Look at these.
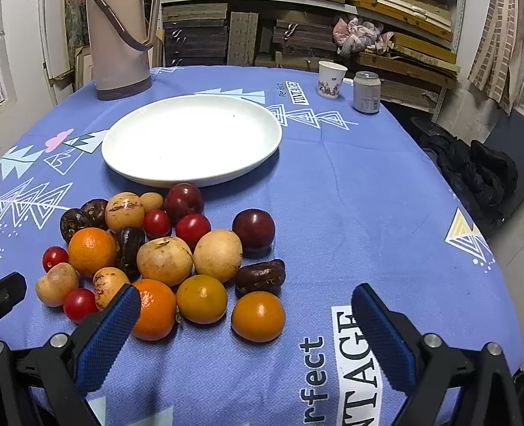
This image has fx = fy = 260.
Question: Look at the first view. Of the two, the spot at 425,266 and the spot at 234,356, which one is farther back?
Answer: the spot at 425,266

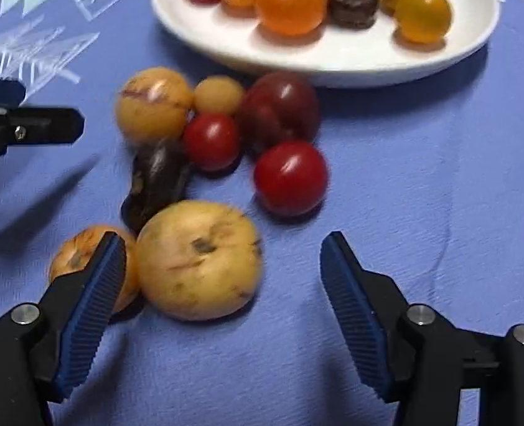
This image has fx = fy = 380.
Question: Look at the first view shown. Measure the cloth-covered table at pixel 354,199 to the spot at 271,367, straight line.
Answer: 0.223 metres

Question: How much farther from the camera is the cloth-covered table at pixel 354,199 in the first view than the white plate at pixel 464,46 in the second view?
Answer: 0.122 metres

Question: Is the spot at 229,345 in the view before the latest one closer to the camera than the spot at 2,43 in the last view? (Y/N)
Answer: Y

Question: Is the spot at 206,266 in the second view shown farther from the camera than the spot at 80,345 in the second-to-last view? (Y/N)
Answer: Y

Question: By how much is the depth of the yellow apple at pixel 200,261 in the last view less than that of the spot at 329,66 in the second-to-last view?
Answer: 0.406 metres

